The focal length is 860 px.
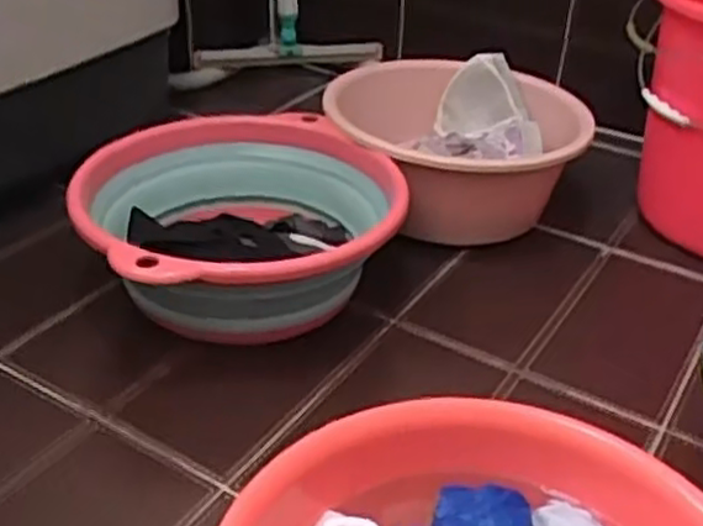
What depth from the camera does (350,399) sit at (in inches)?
34.13

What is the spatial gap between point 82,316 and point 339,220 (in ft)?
1.05

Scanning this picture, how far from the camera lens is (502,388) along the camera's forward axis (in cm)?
89.8

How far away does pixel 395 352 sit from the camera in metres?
0.90

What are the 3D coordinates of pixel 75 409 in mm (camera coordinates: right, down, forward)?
(-269, 142, 835)

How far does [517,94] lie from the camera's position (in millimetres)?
1199

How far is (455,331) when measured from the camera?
3.204 ft

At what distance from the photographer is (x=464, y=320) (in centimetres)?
98.6

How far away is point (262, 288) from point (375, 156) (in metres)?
0.26

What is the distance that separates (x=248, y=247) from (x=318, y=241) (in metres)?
0.09

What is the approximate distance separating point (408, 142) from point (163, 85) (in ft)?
1.39

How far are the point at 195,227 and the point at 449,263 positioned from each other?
0.32 meters

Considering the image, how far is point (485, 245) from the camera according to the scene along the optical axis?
1104 millimetres

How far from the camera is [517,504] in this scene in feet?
2.13

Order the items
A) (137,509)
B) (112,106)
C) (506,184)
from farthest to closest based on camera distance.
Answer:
1. (112,106)
2. (506,184)
3. (137,509)

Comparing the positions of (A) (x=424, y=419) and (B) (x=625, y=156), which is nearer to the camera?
(A) (x=424, y=419)

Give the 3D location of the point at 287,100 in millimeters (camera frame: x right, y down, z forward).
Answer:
(-115, -294, 1561)

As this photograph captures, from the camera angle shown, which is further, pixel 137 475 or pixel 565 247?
pixel 565 247

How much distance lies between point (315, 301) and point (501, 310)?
0.820 feet

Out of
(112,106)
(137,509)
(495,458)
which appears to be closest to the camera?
(495,458)

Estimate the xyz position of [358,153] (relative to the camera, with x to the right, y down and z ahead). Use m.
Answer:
(0.008, -0.131, 1.031)

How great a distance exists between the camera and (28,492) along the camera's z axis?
709 mm

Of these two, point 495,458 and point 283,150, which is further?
point 283,150
